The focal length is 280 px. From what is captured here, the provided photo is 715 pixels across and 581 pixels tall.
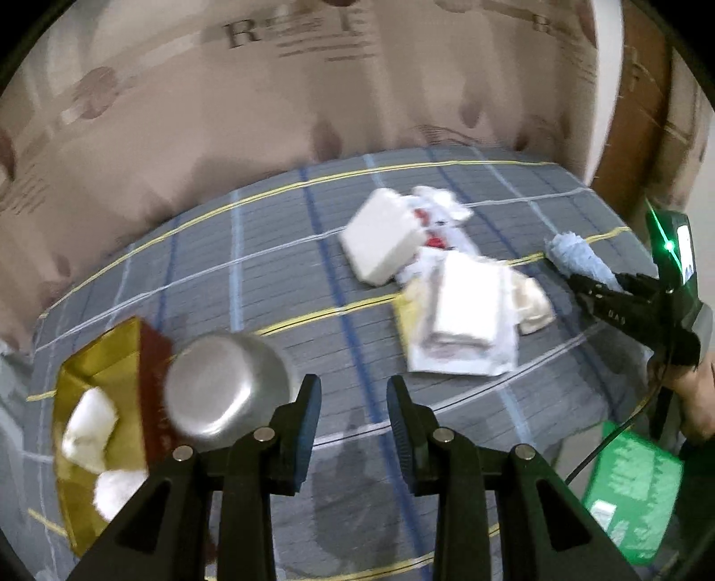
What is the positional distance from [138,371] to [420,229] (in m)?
0.269

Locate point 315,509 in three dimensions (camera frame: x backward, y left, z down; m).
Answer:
(-0.154, 0.026, 0.141)

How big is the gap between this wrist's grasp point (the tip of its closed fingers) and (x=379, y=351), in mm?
96

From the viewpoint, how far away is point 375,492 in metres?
0.159

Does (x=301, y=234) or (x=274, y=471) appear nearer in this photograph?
(x=274, y=471)

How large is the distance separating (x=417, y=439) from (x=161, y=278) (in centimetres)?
36.7

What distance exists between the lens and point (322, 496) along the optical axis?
0.160 metres

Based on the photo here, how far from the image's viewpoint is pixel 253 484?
0.055 meters

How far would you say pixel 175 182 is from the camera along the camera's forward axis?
0.315 meters

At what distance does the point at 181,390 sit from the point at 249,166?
1.074 feet

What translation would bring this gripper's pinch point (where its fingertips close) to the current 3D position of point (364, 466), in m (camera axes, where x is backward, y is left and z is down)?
(-0.041, -0.009, 0.077)

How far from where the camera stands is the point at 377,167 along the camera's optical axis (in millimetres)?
374

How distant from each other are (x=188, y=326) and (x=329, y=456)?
198 millimetres

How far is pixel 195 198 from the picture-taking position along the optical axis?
1.147 feet

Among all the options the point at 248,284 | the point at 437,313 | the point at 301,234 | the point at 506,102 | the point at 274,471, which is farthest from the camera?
the point at 506,102

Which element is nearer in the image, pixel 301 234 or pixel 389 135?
pixel 301 234

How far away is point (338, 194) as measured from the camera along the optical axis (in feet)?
1.155

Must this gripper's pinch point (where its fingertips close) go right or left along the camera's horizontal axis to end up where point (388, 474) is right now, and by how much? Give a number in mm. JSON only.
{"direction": "right", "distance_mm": 25}

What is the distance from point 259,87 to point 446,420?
43.0 cm

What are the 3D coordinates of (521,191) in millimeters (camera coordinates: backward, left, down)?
(-348, -268, -186)

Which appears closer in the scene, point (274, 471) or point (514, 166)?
point (274, 471)

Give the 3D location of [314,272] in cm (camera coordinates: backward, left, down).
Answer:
(-28.1, 4.0, -3.7)

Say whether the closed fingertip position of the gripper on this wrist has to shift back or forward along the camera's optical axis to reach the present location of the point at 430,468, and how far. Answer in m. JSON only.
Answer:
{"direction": "back", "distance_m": 0.064}

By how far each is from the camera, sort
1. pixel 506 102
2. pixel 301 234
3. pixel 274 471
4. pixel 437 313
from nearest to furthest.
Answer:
1. pixel 274 471
2. pixel 437 313
3. pixel 301 234
4. pixel 506 102

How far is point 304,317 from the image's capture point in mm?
249

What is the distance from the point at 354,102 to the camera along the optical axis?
314mm

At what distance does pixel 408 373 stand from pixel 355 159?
0.331 meters
